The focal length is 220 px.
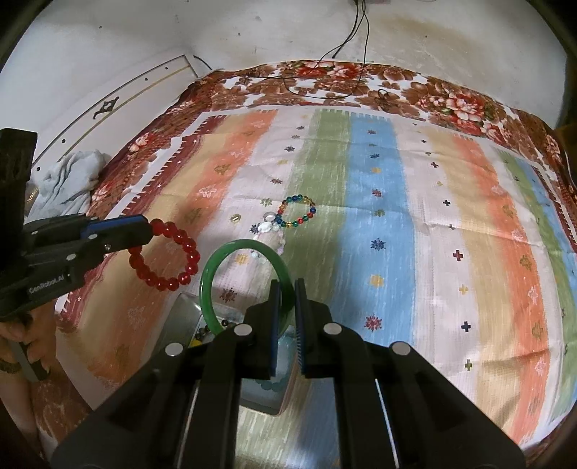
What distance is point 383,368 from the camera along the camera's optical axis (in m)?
0.062

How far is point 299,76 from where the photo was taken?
77.2 cm

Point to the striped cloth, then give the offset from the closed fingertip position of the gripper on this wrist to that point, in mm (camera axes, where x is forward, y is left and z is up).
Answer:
(379, 202), offset (230, -156, 90)

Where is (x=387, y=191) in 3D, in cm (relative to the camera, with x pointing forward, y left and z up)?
(37.4, -18.1, 7.7)

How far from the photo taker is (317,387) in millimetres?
203

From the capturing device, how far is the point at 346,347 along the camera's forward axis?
68mm

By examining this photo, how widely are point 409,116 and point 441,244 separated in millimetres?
499

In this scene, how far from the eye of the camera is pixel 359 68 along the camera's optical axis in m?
0.730

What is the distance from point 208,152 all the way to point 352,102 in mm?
486

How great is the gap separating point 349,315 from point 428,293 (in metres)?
0.118

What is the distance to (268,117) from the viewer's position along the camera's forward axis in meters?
0.601

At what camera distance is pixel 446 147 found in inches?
17.76

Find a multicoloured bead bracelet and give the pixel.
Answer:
[298, 211]

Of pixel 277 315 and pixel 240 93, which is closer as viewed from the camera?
pixel 277 315

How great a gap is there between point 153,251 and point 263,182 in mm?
247

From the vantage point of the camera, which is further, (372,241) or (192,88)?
(192,88)

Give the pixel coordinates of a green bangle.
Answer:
[213,285]

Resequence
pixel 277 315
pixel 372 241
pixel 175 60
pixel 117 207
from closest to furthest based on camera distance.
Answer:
1. pixel 277 315
2. pixel 372 241
3. pixel 117 207
4. pixel 175 60

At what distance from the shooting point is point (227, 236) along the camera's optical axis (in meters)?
0.349

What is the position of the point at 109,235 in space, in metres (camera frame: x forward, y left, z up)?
(0.114, 0.121, -0.001)
